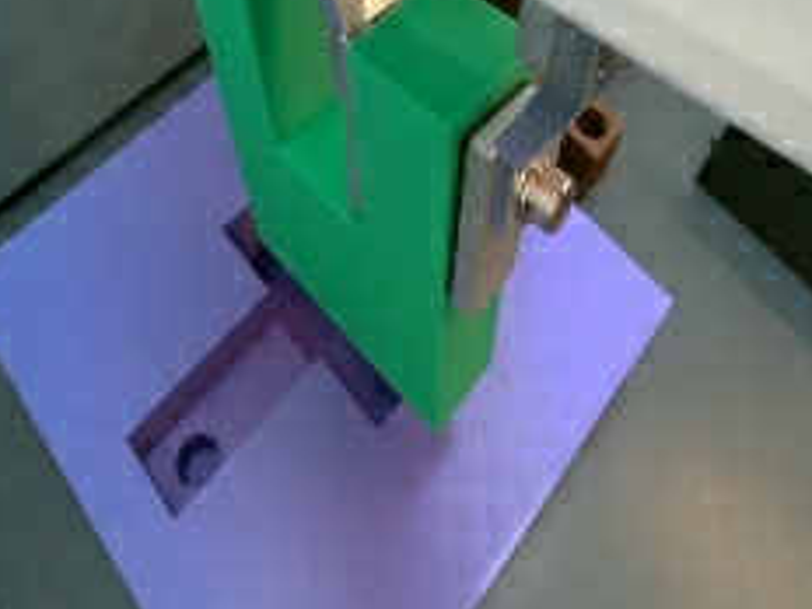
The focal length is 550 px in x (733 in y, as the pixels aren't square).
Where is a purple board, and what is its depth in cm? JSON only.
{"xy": [316, 582], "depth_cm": 20.4}
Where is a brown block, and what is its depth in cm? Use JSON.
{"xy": [589, 141], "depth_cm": 31.5}
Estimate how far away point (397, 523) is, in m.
0.212
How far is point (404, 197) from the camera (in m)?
0.131
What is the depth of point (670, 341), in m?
0.306
